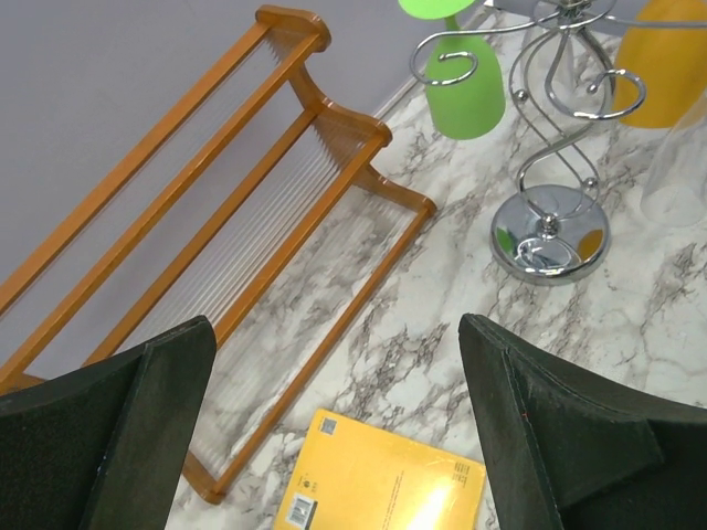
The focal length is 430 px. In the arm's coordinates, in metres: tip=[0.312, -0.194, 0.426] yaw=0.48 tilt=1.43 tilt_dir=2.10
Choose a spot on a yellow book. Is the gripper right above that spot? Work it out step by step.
Yellow book: pixel (361, 477)
Where the gripper would land: (462, 467)
Gap right in the picture ≈ -0.115 m
Gap up in the picture ≈ -0.005 m
Picture right, in the arm's axes = (cos(yaw), sin(yaw)) = (cos(0.48), sin(0.48)) = (0.887, 0.462)
Picture up, in the arm's axes = (-sin(yaw), cos(yaw)) = (-0.462, 0.887)
Move = gap right × picture right + gap up × picture up = -0.115 × (0.887, 0.462) + (-0.005) × (-0.462, 0.887) = (-0.100, -0.058) m
Target = tip + move = (0.312, -0.194) + (-0.100, -0.058) = (0.212, -0.252) m
Distance to move = √((-0.100)² + (-0.058)²) = 0.116 m
Lined up (within 0.02 m)? 0.116 ≥ 0.02, so no
